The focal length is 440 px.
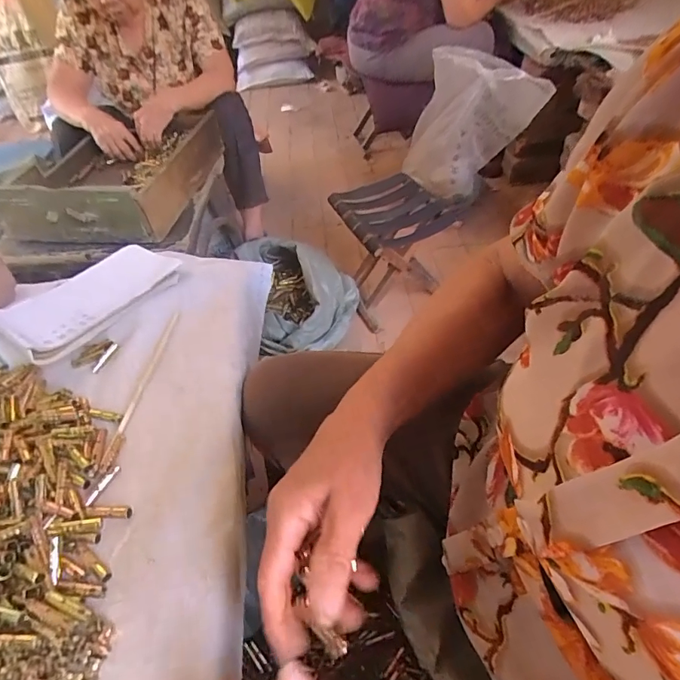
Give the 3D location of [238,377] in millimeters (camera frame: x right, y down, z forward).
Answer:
(-105, 39, 460)

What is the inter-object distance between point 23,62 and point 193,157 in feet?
5.465

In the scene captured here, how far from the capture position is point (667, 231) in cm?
20.2

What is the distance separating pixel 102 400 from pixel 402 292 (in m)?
0.946

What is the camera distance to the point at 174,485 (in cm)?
38.5

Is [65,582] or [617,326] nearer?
[617,326]

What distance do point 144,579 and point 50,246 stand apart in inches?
33.37

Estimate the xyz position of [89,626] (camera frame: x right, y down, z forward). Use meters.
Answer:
(-0.180, 0.205, 0.318)

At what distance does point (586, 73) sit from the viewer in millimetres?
1282

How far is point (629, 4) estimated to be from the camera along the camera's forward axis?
1.617 m

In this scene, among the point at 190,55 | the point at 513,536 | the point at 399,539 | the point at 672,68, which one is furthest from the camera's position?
the point at 190,55

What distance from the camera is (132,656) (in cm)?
30.9

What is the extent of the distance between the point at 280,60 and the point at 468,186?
5.424 ft

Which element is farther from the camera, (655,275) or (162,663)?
(162,663)

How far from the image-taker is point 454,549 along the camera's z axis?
1.192 ft

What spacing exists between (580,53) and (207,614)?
1615mm

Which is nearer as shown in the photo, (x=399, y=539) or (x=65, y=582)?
(x=65, y=582)

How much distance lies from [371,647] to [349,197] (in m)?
1.020

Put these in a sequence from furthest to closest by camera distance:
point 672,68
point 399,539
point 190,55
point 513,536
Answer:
point 190,55 → point 399,539 → point 513,536 → point 672,68

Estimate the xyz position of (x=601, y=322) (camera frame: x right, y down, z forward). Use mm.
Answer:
(130, -9, 220)

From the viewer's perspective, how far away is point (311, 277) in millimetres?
1225

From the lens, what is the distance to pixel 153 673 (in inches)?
11.83

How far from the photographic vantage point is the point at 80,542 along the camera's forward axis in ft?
1.199
